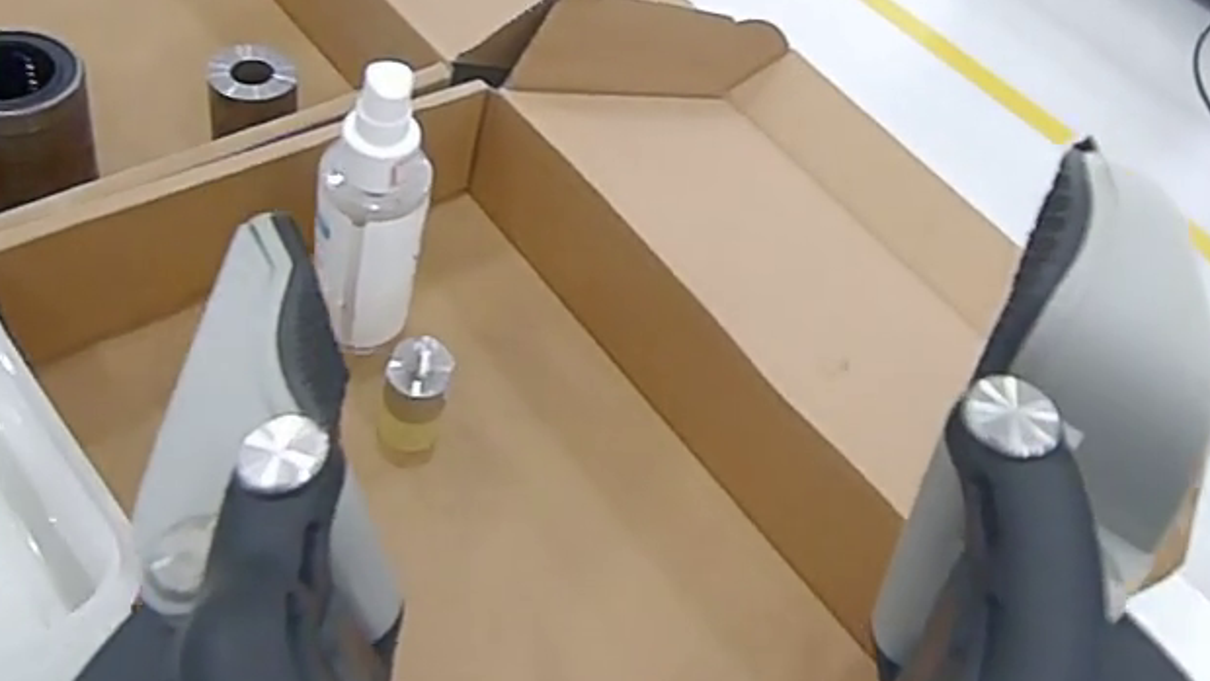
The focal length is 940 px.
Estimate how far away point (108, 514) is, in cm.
23.8
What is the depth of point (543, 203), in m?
0.434
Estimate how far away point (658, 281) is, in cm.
39.7
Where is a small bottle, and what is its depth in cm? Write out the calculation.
Location: (377, 176)
Edges: (316, 196), (424, 214)
Size in the image = √((424 − 316)² + (214 − 196)²) = 109 px
Actual size ≈ 3.8 cm
Depth = focal length × actual size ÷ size in the image = 940 × 3.8 ÷ 109 = 32.8 cm
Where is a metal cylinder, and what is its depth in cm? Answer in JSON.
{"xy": [4, 90], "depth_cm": 37.0}
